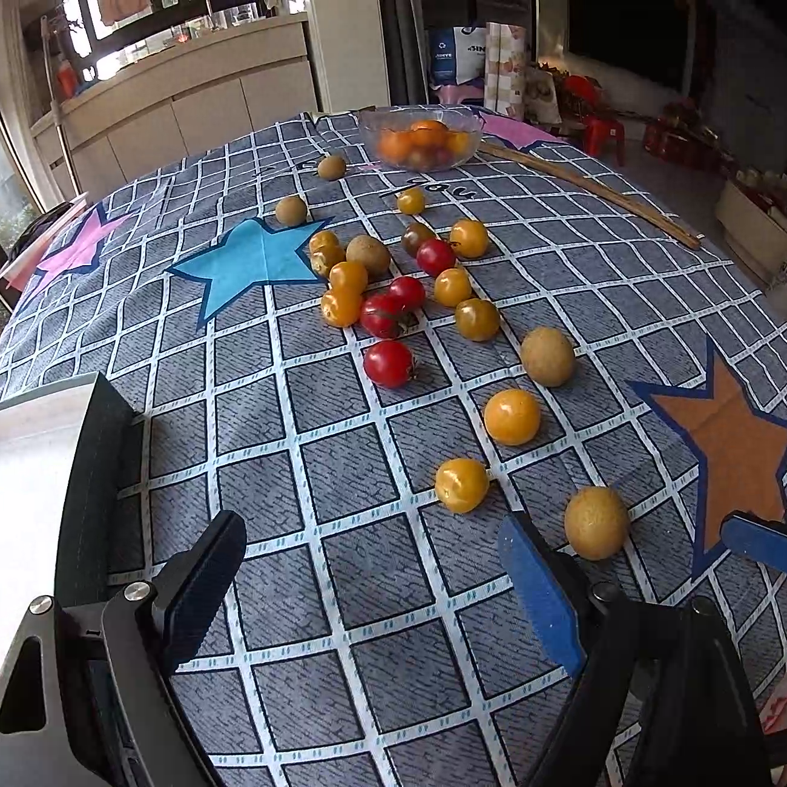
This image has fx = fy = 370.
Input: Do you know how wide the red tomato located at column 389, row 362 is?
Output: 0.8 in
Input: how wide would u say the yellow cherry tomato located at column 459, row 479 is
Output: 0.8 in
Input: distance camera the long wooden stick located at column 540, row 165
Output: 11.8 in
Input: farther from camera: the blue star located at column 251, row 255 or the red tomato located at column 389, row 362?
Output: The blue star
Input: Report the point-to-point distance between the blue star located at column 251, row 255 and the long wooden stick located at column 540, row 165.
Output: 12.1 in
